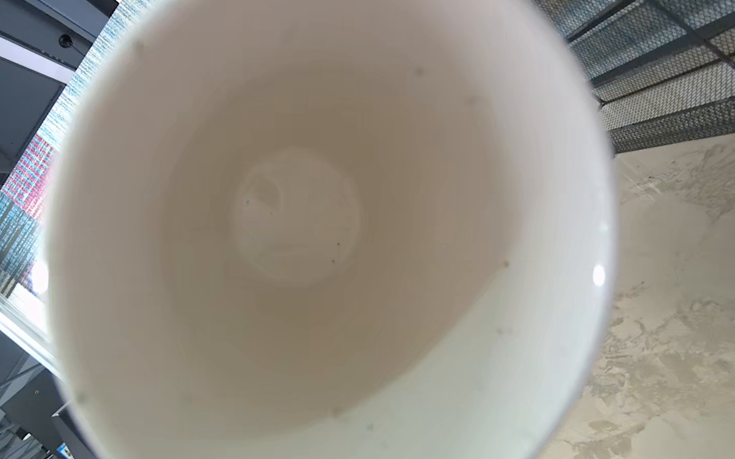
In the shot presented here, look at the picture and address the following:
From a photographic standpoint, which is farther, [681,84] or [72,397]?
[681,84]

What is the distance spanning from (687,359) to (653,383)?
3.5 cm

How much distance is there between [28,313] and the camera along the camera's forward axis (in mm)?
682

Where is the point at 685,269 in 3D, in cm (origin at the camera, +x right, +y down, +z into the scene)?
(34.1, 4.1, 40.8)

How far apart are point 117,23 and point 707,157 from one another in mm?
1000

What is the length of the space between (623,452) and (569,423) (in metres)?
0.064

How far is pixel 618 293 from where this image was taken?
46.1 cm

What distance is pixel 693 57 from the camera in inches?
18.60

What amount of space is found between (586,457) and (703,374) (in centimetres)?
12.4

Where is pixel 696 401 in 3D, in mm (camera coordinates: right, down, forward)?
(276, 137, 318)

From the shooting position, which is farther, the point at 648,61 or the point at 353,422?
the point at 648,61

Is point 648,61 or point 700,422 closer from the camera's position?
point 700,422

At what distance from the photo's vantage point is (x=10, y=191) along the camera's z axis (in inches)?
26.17

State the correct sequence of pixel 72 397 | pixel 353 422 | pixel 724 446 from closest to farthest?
pixel 72 397 < pixel 353 422 < pixel 724 446

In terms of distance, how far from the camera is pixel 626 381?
378 mm

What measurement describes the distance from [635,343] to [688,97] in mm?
327

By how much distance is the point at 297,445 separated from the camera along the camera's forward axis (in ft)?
0.224

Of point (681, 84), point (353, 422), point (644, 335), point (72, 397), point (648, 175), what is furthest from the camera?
point (648, 175)

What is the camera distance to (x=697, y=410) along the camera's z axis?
31.4 cm

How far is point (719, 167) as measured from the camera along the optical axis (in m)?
0.463

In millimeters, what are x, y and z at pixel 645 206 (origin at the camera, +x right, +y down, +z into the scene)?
(387, -30, 526)

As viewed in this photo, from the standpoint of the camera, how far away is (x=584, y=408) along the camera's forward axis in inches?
15.57

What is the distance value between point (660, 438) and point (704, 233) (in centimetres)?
22.5
